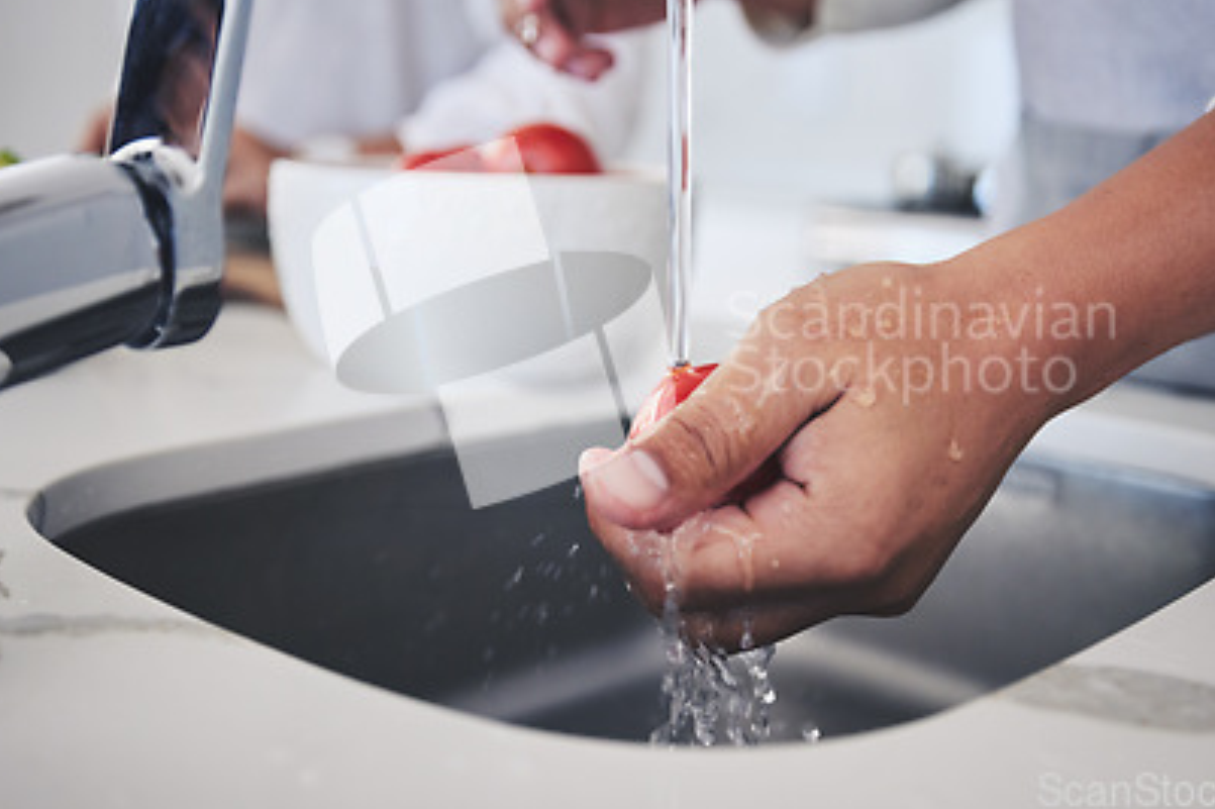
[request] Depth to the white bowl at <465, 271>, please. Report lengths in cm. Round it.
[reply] 110 centimetres
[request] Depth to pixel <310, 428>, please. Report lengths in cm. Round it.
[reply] 107 centimetres
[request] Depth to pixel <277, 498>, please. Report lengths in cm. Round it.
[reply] 104 centimetres
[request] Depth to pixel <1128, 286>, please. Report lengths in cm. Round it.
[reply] 86 centimetres
